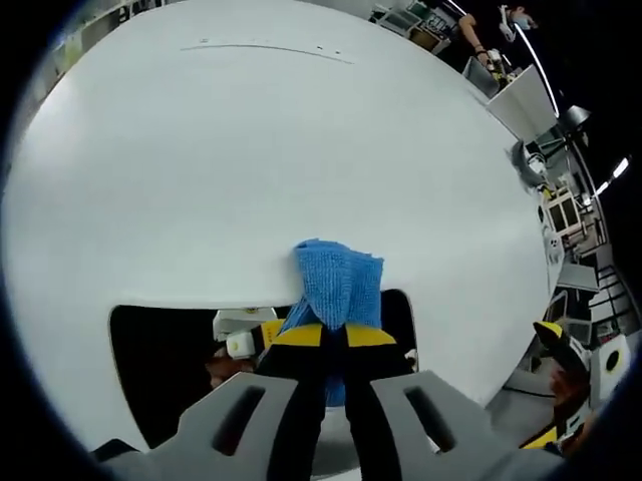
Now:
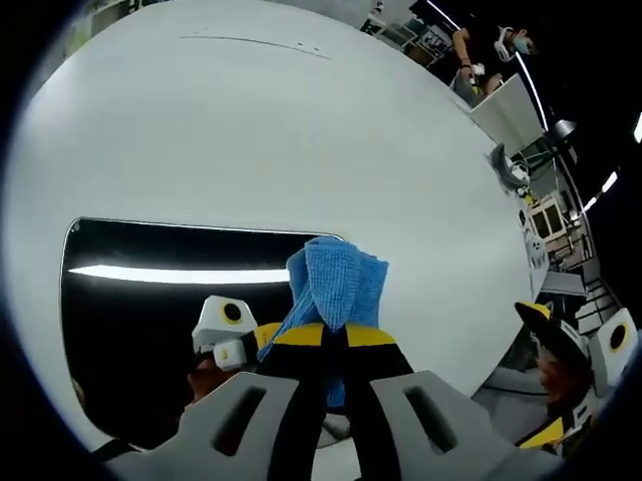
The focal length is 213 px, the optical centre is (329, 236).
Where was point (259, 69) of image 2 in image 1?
[285, 83]
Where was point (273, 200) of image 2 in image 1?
hidden
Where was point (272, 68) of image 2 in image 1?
[299, 80]
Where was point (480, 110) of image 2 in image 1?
[497, 102]
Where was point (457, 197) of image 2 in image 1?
[487, 212]
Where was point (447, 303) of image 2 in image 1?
[478, 321]
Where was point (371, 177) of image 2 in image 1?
[418, 211]
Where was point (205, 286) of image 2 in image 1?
hidden
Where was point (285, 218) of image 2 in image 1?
hidden
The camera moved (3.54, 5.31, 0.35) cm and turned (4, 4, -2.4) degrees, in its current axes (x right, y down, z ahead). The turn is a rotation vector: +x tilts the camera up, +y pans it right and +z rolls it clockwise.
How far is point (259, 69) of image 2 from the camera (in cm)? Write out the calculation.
Match in image 1: (285, 83)
Lens distortion: too large to triangulate
Depth by eye ≈ 21.2 cm
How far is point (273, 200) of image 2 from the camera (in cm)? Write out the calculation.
Match in image 1: hidden, so can't triangulate
Depth by eye ≈ 15.6 cm
